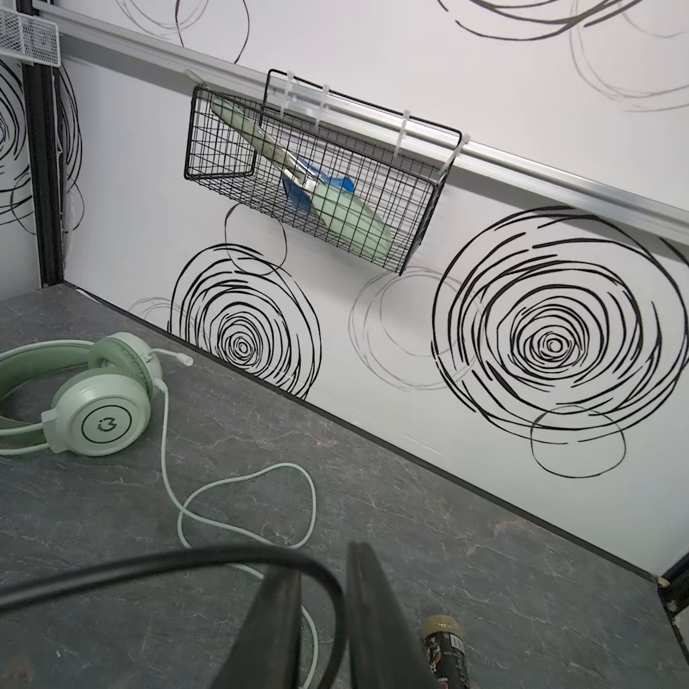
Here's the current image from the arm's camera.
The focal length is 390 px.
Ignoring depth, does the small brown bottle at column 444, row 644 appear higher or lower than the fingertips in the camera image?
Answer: lower
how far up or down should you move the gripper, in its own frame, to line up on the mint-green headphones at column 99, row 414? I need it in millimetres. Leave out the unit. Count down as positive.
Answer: 179
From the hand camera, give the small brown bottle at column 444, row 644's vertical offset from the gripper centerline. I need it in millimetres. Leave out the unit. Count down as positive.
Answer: 320
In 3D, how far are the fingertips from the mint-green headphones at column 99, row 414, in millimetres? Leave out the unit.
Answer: 426
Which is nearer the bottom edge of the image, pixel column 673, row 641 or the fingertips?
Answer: pixel column 673, row 641
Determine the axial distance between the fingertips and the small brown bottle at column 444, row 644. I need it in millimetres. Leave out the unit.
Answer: 144
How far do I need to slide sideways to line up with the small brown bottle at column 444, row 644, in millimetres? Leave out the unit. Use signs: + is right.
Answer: 119
